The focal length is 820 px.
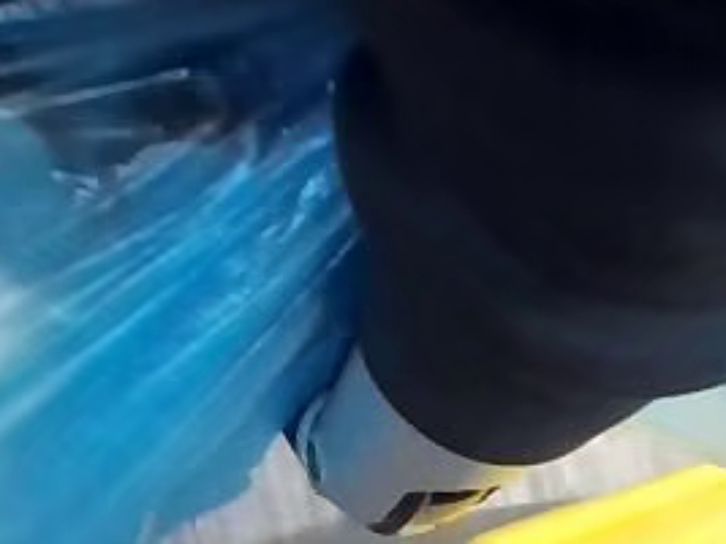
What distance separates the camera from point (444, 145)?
69 mm

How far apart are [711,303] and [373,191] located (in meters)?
0.032

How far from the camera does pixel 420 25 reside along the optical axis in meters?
0.064

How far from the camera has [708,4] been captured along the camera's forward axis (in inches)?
2.01

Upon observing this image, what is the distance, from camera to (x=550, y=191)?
0.064 metres

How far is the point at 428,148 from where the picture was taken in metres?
0.070

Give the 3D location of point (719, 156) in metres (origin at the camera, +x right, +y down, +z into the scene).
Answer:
(0.024, -0.008, 0.056)

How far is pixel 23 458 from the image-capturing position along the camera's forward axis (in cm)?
10.0

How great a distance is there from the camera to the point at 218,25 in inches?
3.33

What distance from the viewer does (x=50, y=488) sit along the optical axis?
102 mm

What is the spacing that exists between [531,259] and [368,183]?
0.70 inches

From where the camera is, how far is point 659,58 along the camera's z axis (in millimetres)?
54

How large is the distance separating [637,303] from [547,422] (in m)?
0.021

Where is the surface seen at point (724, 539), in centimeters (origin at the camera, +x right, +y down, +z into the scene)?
(18.4, 13.6, 40.1)

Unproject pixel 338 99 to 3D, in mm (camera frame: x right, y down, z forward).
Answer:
(-2, -16, 82)
